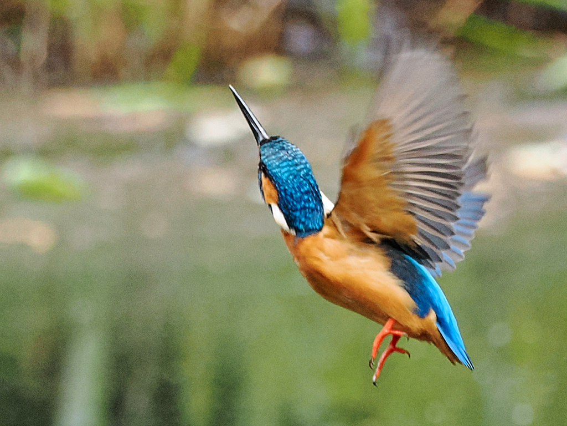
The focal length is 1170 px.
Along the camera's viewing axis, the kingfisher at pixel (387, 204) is 50.7 cm out.
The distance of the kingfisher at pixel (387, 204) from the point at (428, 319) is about 6.5 cm.
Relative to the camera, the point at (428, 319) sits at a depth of 53.8 cm.
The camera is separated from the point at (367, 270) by 51.4 cm.
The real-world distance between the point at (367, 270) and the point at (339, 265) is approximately 1.4 cm.
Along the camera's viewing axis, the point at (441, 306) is 54.7 cm out.
